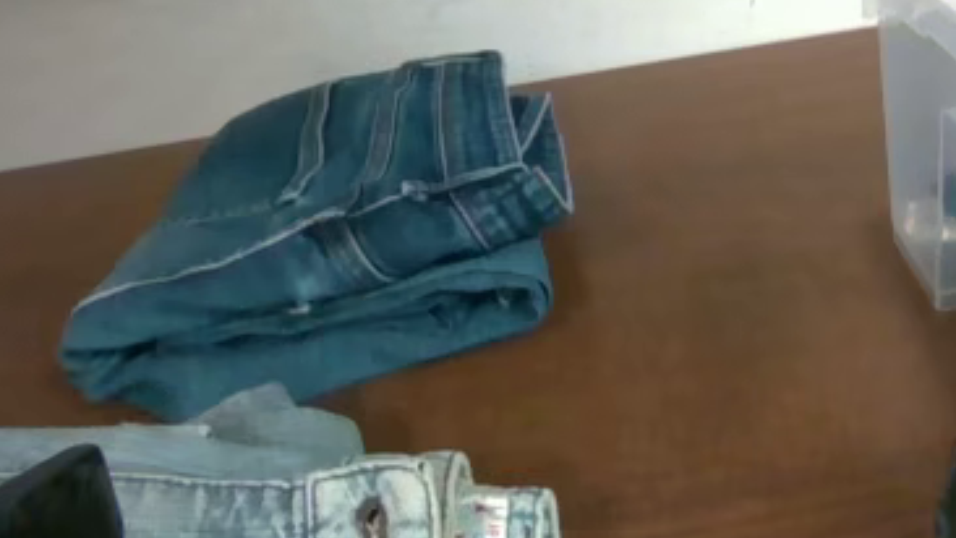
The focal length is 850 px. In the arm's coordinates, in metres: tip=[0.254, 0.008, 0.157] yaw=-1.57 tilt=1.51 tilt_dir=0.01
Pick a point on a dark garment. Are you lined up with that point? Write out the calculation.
Dark garment: at (338, 259)
Going straight down, the gripper lands: below the image
Offset right in the image ≈ -0.104 m
Offset up in the image ≈ 0.236 m
Image right, in the arm's axes = (cos(yaw), sin(yaw)) = (cos(-1.57), sin(-1.57)) = (0.001, -1.000)
Image up, in the arm's axes = (-sin(yaw), cos(yaw)) = (1.000, 0.001)
Move = offset right × image right + offset up × image up = -0.104 × (0.001, -1.000) + 0.236 × (1.000, 0.001) = (0.236, 0.104) m
Target = tip + move = (0.254, 0.008) + (0.236, 0.104) = (0.490, 0.112) m
Length of the move = √(0.236² + 0.104²) = 0.258 m
Lined up (within 0.02 m)? 0.258 ≥ 0.02, so no
